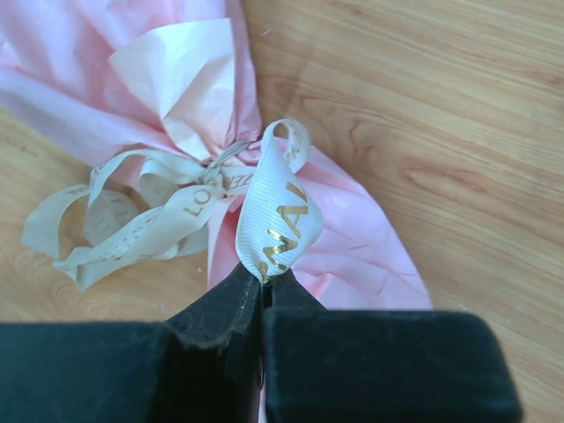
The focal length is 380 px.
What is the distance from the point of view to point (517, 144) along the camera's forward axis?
221mm

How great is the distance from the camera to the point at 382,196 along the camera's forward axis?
24.0cm

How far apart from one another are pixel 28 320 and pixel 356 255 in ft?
0.907

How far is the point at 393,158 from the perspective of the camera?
0.784 feet

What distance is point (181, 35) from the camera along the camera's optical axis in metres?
0.187

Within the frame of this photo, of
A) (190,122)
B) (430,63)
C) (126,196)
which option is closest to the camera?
(190,122)

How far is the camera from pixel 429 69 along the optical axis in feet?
0.775

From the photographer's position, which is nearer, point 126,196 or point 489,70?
point 489,70

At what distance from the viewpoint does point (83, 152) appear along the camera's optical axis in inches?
8.93

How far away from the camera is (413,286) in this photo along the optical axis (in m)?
0.189

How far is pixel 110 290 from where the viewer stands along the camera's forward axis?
287mm

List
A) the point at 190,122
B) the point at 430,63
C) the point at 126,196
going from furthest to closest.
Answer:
the point at 126,196, the point at 430,63, the point at 190,122

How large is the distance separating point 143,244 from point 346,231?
121 millimetres

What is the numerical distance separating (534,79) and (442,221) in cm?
9.9

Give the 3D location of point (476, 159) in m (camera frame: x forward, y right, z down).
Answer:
(0.227, 0.117, -0.031)

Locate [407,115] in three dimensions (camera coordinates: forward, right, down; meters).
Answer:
(0.238, 0.080, -0.061)

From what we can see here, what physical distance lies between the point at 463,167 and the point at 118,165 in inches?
7.98

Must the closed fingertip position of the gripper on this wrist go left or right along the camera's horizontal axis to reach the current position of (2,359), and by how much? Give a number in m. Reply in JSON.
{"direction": "left", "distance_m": 0.018}

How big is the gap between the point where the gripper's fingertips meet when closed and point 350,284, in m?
0.054

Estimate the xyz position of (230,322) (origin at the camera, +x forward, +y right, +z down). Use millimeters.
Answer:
(77, -10, 23)

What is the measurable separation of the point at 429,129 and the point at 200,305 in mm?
197

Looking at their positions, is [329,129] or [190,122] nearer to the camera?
[190,122]

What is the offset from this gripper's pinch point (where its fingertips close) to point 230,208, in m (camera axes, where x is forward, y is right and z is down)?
(0.041, -0.020, -0.019)

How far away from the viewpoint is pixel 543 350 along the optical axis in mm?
213

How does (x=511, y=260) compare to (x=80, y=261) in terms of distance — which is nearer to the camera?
(x=511, y=260)

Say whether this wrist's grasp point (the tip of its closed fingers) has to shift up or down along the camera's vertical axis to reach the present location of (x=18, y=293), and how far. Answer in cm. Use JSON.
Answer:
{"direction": "down", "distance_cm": 5.1}

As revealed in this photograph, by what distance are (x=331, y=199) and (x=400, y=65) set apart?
0.106 metres
